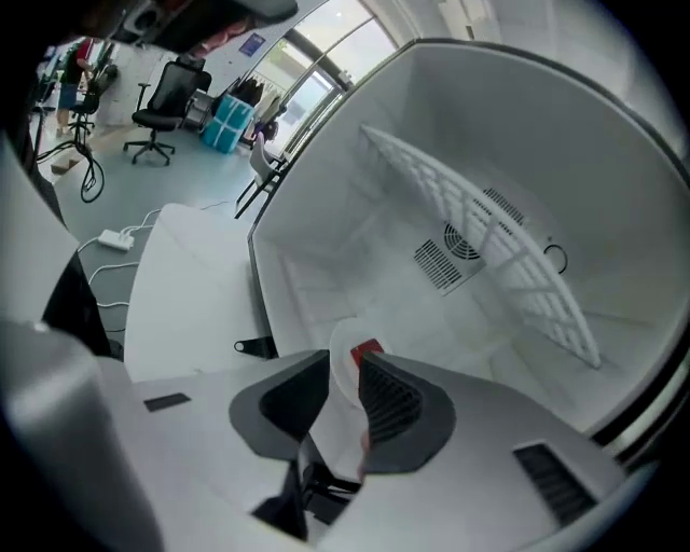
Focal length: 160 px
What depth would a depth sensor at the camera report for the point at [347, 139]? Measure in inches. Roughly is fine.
8 inches from the camera.
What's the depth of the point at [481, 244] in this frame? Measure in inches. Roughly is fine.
Close to 7 inches.
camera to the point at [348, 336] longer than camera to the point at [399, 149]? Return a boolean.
True
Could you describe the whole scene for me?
A gripper with dark fingertips reaches toward the open white interior of what looks like a small fridge, where a red item sits on a round white plate. A white slatted rack stands inside, near some vents in the back wall. Behind it is a bright room with a black office chair, cables on the floor and large windows.
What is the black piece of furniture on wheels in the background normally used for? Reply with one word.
Sitting
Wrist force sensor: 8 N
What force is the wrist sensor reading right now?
The wrist force sensor reads 8 N.
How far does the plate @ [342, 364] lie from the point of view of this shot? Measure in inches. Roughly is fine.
That's 8 inches.
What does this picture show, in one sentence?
It shows a wide-angle view of a gripper in front of an open white appliance with a rack and a plate inside, in a room that looks like an office or workshop.
